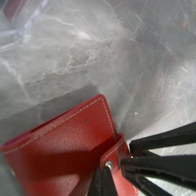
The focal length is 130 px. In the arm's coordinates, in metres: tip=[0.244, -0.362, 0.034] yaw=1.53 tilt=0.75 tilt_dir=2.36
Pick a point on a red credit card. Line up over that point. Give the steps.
Red credit card: at (15, 4)
Going straight down, the gripper lands at: (87, 161)
Gap right in the image ≈ -0.058 m
Gap up in the image ≈ 0.113 m
Image right, in the arm's axes = (cos(yaw), sin(yaw)) = (cos(1.53), sin(1.53)) = (0.041, 0.999)
Image up, in the arm's axes = (-sin(yaw), cos(yaw)) = (-0.999, 0.041)
Move = gap right × image right + gap up × image up = -0.058 × (0.041, 0.999) + 0.113 × (-0.999, 0.041) = (-0.115, -0.053) m
Target = tip + move = (0.244, -0.362) + (-0.115, -0.053) = (0.129, -0.415) m
Length of the move = √((-0.115)² + (-0.053)²) = 0.127 m
Lined up before the move (within 0.02 m)? 0.127 ≥ 0.02, so no
